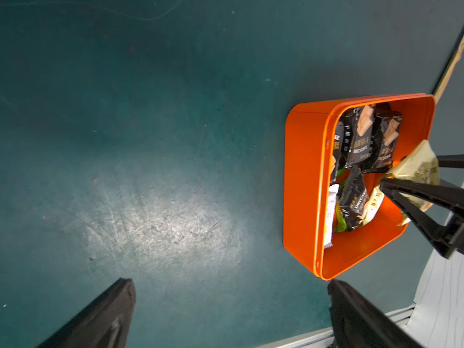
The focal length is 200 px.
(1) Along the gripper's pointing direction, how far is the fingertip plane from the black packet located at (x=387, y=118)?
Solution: Approximately 189 millimeters.
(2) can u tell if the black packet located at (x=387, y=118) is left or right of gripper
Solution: Right, judging by the image.
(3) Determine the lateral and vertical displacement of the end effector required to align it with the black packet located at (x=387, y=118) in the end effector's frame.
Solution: Move the gripper 188 millimeters to the right and 37 millimeters up.
